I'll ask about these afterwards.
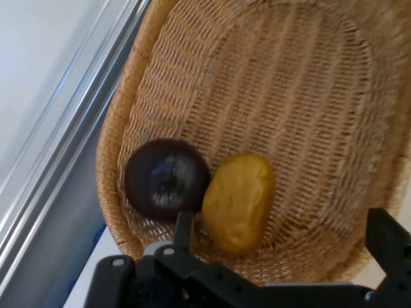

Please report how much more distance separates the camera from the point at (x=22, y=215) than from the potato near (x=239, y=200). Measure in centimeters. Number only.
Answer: 15.7
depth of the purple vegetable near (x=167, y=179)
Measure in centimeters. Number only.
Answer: 34.3
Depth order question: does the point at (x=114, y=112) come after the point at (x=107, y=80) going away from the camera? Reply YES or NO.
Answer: NO
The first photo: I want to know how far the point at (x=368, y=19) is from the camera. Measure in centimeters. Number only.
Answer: 37.7
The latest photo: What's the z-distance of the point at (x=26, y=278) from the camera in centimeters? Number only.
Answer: 54.3
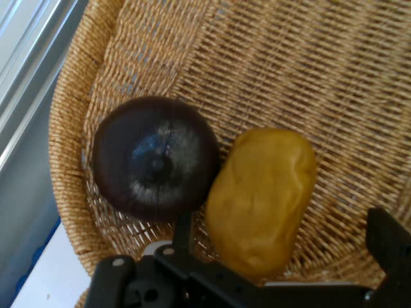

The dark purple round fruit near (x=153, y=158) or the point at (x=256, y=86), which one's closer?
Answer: dark purple round fruit near (x=153, y=158)
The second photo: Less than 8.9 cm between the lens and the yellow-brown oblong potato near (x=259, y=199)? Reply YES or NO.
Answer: NO
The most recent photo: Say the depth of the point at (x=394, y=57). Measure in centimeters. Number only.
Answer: 25.6
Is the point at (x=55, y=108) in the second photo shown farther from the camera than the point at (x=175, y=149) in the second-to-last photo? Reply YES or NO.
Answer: NO
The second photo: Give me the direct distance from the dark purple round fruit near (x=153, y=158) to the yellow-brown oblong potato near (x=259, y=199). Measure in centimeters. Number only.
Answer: 6.5
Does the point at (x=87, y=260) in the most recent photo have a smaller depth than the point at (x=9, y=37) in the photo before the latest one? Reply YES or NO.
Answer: YES
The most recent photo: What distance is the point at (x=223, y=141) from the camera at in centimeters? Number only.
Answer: 28.1
